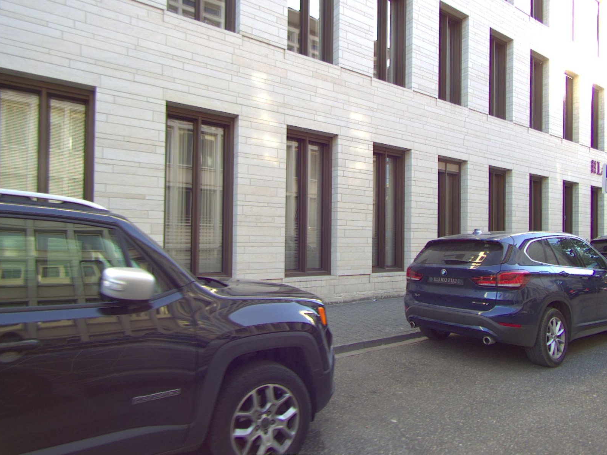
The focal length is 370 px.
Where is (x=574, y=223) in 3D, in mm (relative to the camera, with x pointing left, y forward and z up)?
(-10617, 15068, 144)

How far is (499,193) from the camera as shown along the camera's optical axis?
12576 mm

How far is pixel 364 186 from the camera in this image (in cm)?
879

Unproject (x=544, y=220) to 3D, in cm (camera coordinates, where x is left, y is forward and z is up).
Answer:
(-863, 1375, 23)

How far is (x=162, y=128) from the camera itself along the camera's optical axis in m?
6.33

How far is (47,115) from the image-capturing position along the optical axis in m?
5.62

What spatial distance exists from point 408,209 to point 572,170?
31.2 ft

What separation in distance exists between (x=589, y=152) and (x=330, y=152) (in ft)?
44.1

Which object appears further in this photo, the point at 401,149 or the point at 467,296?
the point at 401,149

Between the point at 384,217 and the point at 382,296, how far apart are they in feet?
6.99

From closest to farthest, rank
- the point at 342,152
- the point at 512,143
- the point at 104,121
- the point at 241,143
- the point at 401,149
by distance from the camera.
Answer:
1. the point at 104,121
2. the point at 241,143
3. the point at 342,152
4. the point at 401,149
5. the point at 512,143

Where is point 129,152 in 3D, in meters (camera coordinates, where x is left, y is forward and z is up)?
(2.80, 5.92, 1.16)

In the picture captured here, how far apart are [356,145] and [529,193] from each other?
339 inches

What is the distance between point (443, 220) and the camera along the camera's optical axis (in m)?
11.3

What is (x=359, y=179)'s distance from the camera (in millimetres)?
8714

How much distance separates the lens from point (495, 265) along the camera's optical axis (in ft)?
14.5

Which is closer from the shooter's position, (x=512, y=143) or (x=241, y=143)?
(x=241, y=143)

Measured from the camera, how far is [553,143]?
1413 cm

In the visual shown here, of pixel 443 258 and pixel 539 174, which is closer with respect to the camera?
pixel 443 258

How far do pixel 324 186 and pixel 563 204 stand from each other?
12002 mm

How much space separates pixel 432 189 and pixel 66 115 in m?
8.47

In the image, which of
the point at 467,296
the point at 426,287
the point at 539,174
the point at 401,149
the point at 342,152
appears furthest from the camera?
the point at 539,174

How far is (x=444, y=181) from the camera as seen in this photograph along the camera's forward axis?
11538mm
